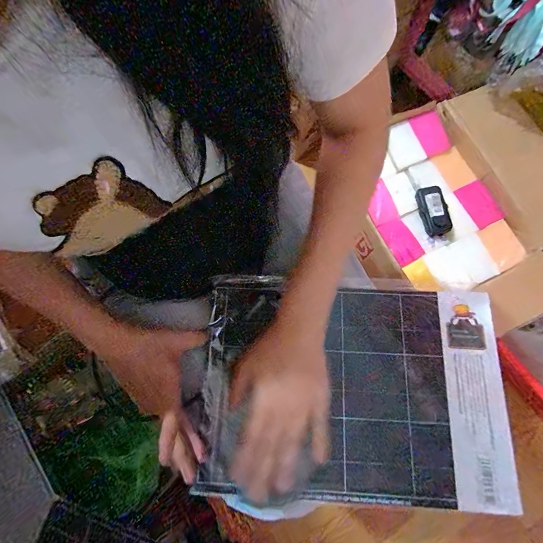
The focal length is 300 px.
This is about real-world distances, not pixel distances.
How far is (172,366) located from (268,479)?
0.145 m

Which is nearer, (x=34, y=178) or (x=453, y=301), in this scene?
(x=34, y=178)

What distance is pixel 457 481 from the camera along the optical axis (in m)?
0.291

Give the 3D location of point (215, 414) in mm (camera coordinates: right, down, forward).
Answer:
(-58, 148, 314)

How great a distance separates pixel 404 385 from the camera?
0.317 metres

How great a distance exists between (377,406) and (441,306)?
0.130 m

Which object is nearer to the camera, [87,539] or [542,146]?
[87,539]

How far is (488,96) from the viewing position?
2.157ft

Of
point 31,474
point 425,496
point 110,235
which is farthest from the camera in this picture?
point 31,474

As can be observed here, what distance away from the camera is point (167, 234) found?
35.3 centimetres

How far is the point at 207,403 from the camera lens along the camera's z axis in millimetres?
317

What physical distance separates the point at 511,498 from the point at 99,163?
0.441 m

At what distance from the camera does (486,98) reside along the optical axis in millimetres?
653

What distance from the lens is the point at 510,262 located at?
62.8 cm

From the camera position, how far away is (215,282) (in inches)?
13.91

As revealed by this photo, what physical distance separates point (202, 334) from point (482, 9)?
721 mm

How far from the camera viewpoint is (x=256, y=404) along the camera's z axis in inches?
11.29

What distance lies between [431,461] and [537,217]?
58.3cm

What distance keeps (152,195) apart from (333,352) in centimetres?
23.2

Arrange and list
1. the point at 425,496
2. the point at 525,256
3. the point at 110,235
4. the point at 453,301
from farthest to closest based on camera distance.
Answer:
the point at 525,256 → the point at 453,301 → the point at 425,496 → the point at 110,235

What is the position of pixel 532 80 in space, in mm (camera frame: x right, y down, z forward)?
(528, -388, 616)

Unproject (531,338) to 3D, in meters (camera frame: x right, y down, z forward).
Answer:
(0.498, 0.128, 0.582)
